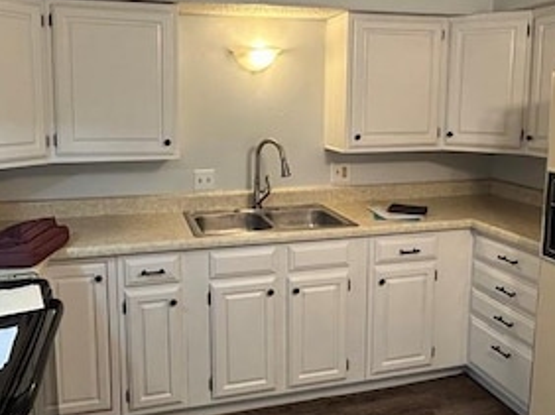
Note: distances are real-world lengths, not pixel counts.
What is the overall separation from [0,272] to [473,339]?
2372 mm

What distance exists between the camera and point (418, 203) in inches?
131

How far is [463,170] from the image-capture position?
3503mm

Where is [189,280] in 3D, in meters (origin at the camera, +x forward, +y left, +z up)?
(2.44, 0.41, -0.33)

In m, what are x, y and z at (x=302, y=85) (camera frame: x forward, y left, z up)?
(3.09, -0.15, 0.76)

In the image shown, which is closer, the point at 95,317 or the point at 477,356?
the point at 95,317

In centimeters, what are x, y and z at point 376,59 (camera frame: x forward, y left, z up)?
(289, -57, 86)

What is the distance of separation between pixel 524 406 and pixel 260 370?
50.5 inches

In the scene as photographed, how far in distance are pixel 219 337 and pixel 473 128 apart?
1846 millimetres

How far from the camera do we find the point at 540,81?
271 cm

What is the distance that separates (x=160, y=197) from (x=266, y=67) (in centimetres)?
98

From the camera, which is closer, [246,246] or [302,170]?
[246,246]

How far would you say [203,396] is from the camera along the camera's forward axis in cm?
259

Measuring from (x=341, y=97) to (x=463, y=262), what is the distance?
1.13 m

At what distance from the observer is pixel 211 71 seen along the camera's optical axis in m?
2.90

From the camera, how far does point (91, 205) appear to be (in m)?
2.81

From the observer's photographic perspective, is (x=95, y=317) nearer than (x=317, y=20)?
Yes

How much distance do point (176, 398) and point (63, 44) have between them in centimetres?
179

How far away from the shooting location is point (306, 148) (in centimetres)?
317

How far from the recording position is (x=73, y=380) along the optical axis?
238cm

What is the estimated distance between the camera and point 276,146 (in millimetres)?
3059
